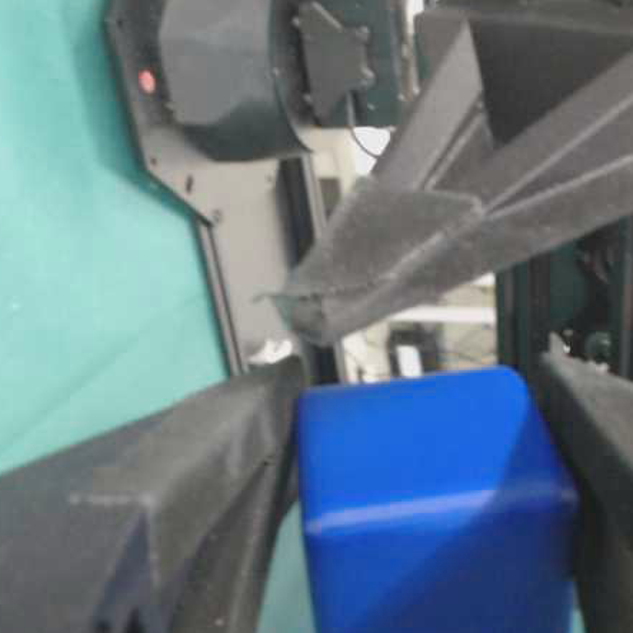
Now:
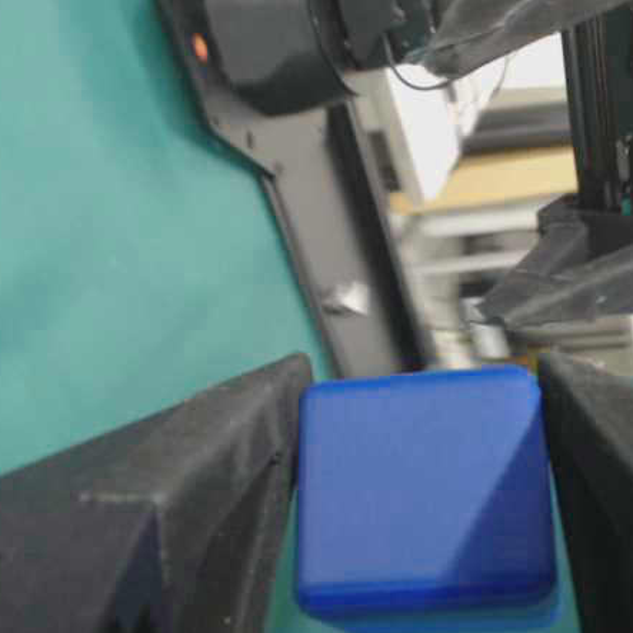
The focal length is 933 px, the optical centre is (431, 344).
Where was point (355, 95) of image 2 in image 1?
[310, 151]
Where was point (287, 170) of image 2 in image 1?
[227, 219]
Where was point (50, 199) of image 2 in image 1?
out of view
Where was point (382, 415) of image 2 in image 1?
moved
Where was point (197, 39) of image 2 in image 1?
[145, 73]
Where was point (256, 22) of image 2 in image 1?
[212, 62]
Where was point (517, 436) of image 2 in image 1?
moved
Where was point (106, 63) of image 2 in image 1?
[37, 85]
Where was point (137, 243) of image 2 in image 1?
[45, 285]
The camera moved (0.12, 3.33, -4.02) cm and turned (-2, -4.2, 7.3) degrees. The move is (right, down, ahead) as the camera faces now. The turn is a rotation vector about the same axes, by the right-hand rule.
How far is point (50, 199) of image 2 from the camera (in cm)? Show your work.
Match in image 1: out of view, so can't triangulate
Depth by eye ≈ 46.6 cm
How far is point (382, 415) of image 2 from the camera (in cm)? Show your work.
Match in image 1: it moved, so can't triangulate
Depth by eye ≈ 14.2 cm
